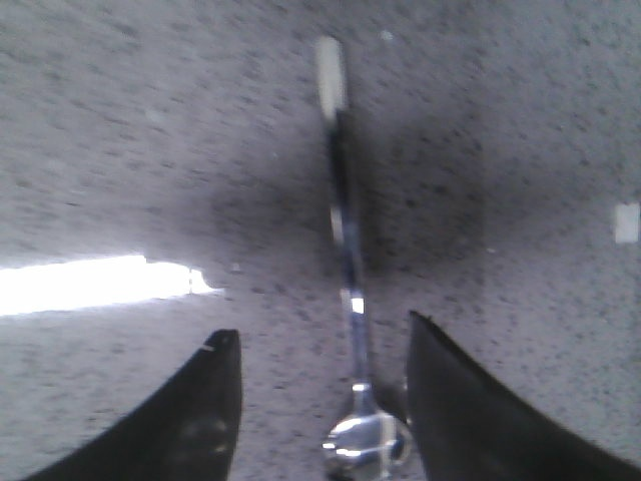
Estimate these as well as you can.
depth at point (353, 454): 21 cm.
camera-to-point (20, 464) distance: 19 cm.
measured depth of point (29, 216): 17 cm.
point (184, 83) camera depth: 17 cm.
point (330, 408) z distance from camera: 20 cm.
point (481, 76) depth estimate: 19 cm.
